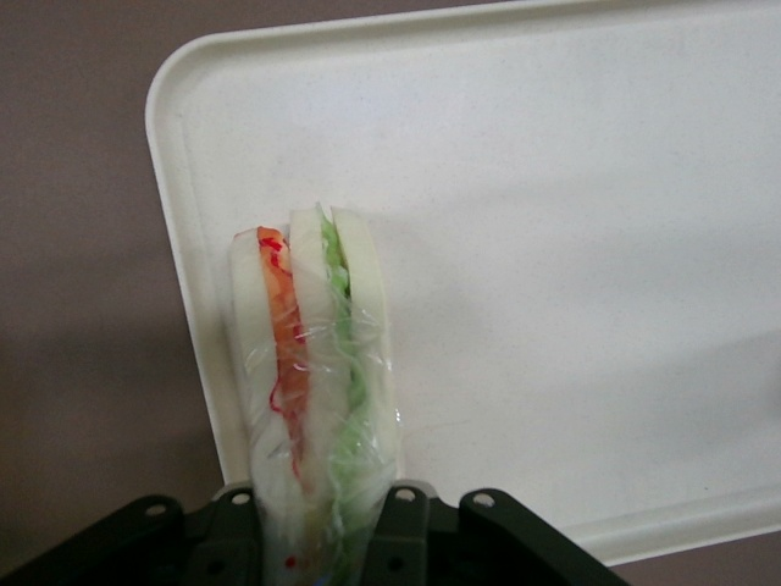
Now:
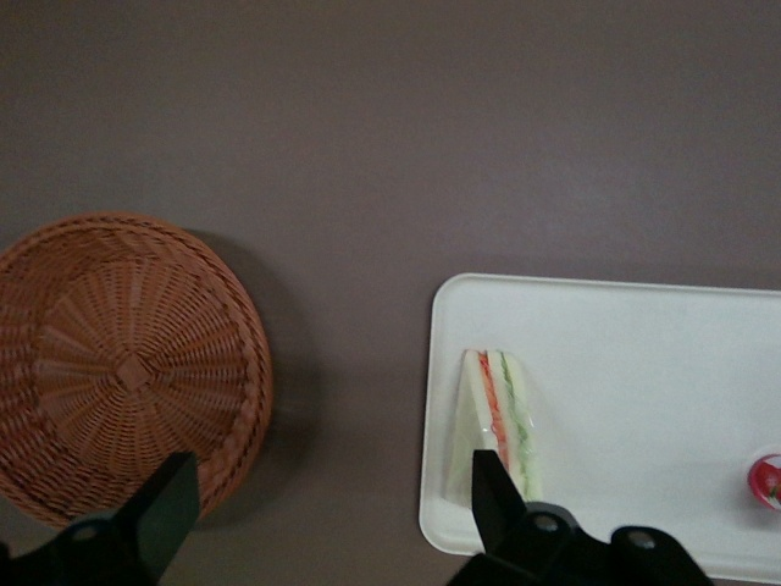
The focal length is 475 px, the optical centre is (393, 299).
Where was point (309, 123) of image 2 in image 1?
out of view
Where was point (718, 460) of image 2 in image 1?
[767, 329]
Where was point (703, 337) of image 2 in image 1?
[722, 97]
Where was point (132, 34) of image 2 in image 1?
out of view
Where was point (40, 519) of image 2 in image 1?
out of view
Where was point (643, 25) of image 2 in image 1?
out of view
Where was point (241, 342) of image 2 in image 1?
out of view
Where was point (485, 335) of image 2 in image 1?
[288, 179]
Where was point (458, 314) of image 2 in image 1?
[217, 144]
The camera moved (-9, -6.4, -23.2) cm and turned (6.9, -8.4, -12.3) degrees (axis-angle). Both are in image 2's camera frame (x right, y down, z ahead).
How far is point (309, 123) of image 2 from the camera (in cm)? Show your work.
Same point in image 1: out of view, so can't triangulate
Depth by eye ≈ 44.4 cm
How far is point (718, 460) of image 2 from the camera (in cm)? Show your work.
Same point in image 1: (767, 329)
Lens distortion: small
With the camera's turn undone = (767, 329) rotated by (-6.9, 8.4, 12.3) degrees = (883, 497)
Parallax in x = 883 - 718 = 165 px
Pixels from centre = 883 - 393 = 490 px
Depth = (focal length × move right - pixels from centre × move ahead) / parallax = (475 × (-9) - 490 × (-23.2)) / 165 = (-4275 - (-11368)) / 165 = 7093 / 165 = 43.0 cm
